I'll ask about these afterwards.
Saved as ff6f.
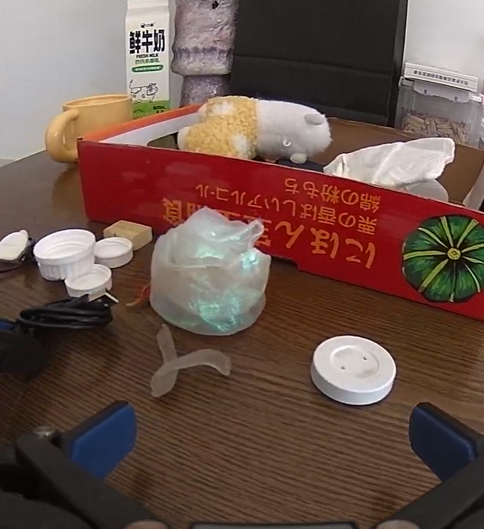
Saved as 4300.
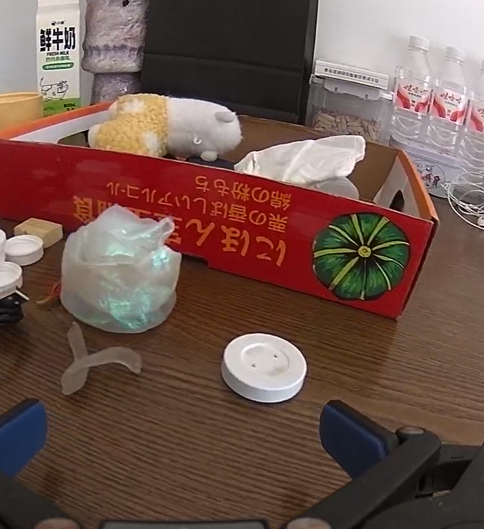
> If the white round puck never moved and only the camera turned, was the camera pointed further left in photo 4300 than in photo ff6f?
no
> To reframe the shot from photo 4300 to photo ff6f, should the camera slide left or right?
left
